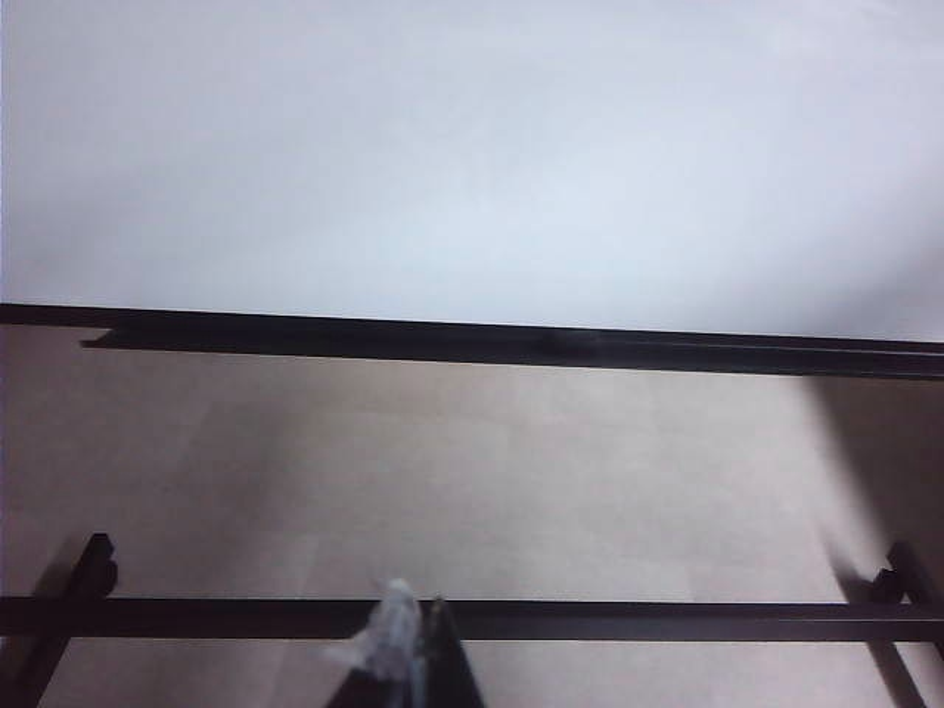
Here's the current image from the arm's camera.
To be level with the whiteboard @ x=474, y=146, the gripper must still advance 329 mm.
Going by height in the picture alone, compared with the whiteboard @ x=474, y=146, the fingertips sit lower.
